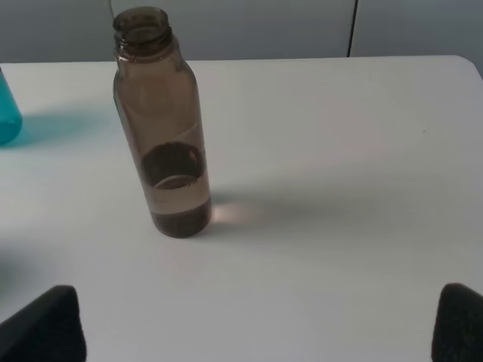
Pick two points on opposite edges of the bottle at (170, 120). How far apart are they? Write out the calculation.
Physical size ≈ 6.4 cm
Edge pixels: (123, 127), (201, 116)
Size in pixels = √((201 − 123)² + (127 − 116)²) = 79 px
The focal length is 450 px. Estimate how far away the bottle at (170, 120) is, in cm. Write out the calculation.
Depth = focal length × physical size / size in pixels = 450 × 6.4 / 79 = 36.5 cm
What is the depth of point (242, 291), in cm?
41.8
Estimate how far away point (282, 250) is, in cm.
44.5
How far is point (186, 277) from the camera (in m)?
0.430
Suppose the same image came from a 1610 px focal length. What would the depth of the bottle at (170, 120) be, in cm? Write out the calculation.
Depth = focal length × physical size / size in pixels = 1610 × 6.4 / 79 = 130.4 cm
